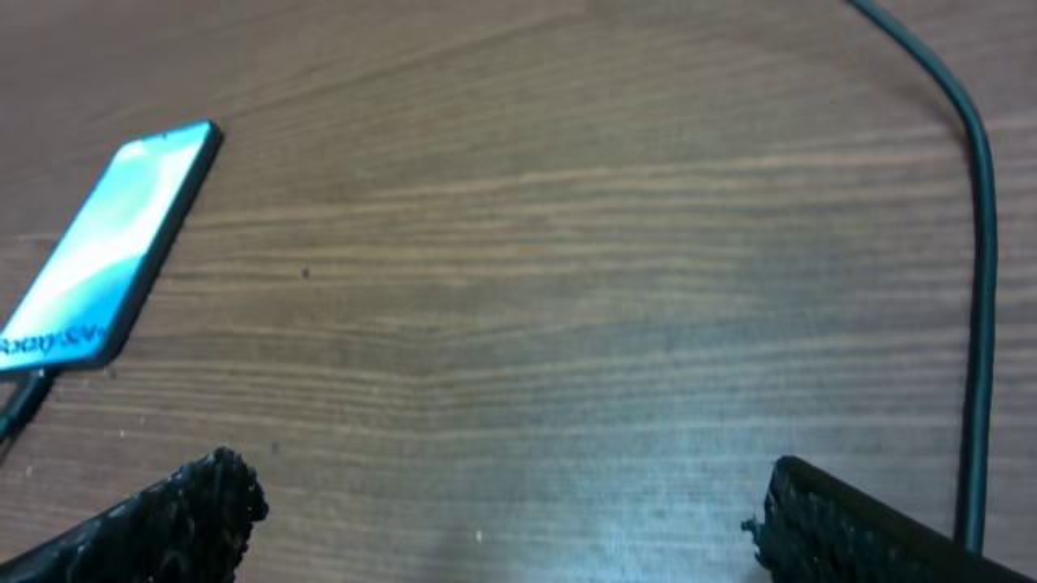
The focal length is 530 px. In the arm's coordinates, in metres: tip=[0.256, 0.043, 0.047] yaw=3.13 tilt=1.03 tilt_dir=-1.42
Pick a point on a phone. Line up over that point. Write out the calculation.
Phone: at (67, 331)
Where the gripper would land: (568, 533)
Error right in the image ≈ -0.230 m
Error up in the image ≈ 0.091 m
Image right, in the arm's axes = (cos(yaw), sin(yaw)) = (cos(3.13), sin(3.13)) = (-1.000, 0.012)
Image up, in the arm's axes = (-sin(yaw), cos(yaw)) = (-0.012, -1.000)
Move = error right * image right + error up * image up = -0.230 * (-1.000, 0.012) + 0.091 * (-0.012, -1.000) = (0.229, -0.094) m
Goal = tip + move = (0.256, 0.043) + (0.229, -0.094) = (0.485, -0.051) m
Distance to move = sqrt(0.229^2 + (-0.094)^2) = 0.248 m
Already lined up (within 0.02 m)? 0.248 >= 0.02, so no
